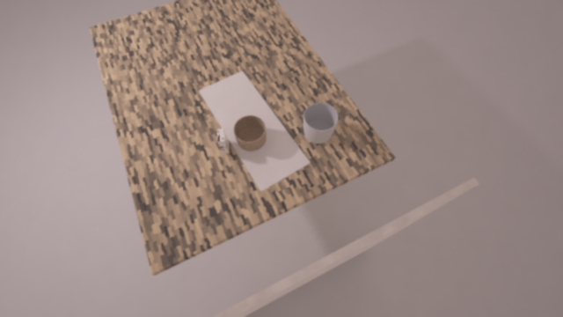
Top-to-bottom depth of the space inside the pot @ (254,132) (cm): 6.6
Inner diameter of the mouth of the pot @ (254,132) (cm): 11.1
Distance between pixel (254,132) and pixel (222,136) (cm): 14.7
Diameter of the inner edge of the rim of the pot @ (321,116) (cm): 11.7
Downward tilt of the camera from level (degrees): 63
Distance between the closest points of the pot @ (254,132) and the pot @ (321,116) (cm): 13.9
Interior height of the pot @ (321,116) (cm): 9.7
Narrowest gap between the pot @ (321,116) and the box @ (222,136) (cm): 28.6
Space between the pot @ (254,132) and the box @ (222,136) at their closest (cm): 3.1
